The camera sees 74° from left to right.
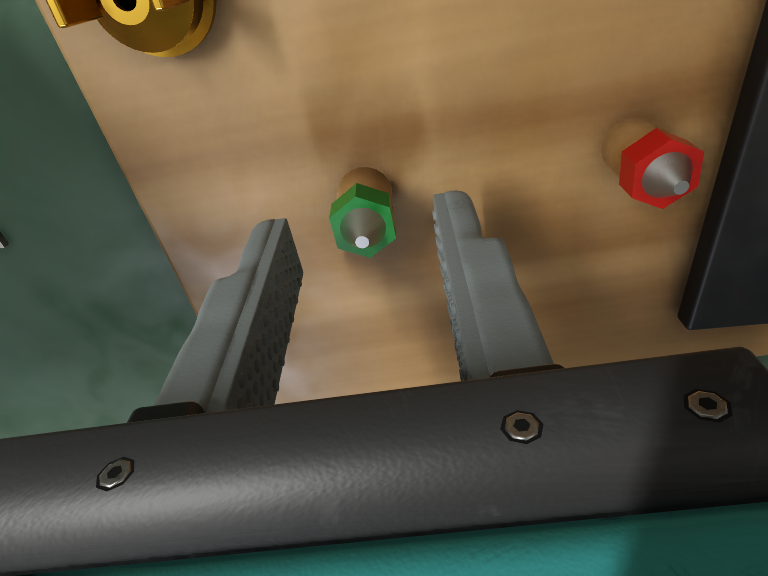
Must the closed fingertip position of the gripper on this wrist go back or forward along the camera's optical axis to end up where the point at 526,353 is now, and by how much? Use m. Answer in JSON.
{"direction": "back", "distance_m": 0.066}

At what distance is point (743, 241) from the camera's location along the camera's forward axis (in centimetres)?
17.5

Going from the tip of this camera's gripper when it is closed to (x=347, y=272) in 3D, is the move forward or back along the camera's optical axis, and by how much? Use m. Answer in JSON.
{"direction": "forward", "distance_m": 0.044}

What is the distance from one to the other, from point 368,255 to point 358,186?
0.022 metres

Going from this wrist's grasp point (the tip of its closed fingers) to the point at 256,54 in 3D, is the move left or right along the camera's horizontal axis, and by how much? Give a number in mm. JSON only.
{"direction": "left", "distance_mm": 32}

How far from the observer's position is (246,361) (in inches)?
3.99

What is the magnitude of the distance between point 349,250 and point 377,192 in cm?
2.0

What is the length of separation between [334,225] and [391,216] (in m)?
0.018

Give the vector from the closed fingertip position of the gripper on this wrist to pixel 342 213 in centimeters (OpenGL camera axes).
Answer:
(-0.7, 0.7, -0.1)

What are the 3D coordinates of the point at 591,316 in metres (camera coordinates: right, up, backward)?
(0.086, -0.012, -0.209)

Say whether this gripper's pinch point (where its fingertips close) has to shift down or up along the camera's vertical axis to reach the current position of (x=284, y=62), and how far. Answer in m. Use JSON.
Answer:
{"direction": "up", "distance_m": 0.052}

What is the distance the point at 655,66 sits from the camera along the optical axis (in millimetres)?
154

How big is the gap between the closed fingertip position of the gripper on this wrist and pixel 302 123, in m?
0.044

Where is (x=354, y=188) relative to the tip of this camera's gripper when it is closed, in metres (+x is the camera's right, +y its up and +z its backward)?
(-0.003, 0.015, -0.004)

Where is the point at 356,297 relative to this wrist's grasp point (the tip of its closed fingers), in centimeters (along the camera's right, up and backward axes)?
(-0.5, -2.0, -5.1)

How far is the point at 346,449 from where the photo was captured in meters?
0.061

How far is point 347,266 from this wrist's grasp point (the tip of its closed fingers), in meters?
0.044

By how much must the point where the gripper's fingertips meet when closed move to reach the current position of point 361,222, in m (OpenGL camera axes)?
(-0.001, 0.003, 0.002)

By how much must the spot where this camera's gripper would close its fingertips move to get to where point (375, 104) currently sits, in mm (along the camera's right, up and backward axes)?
(3, 42, -8)

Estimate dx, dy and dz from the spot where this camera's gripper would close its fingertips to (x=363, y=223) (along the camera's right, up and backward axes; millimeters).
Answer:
(0, 3, 2)
